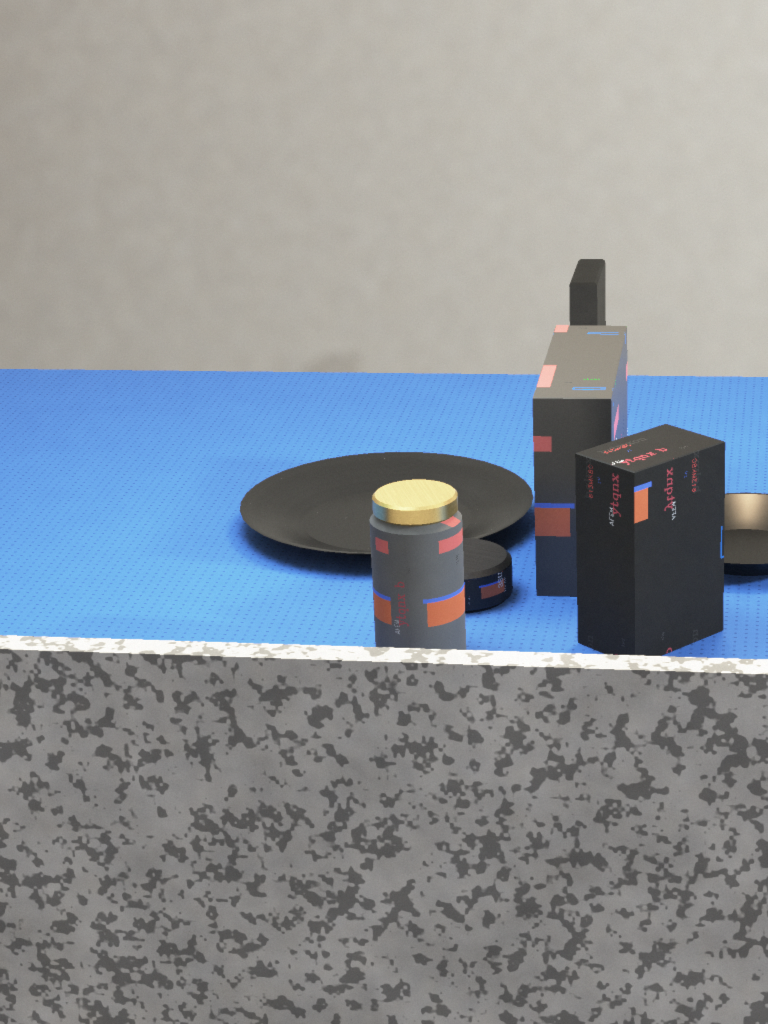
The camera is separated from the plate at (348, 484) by 2.10 metres.
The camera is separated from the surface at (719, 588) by 1.76 metres.
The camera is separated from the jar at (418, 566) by 1.69 metres.
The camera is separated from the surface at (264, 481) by 2.08 metres.
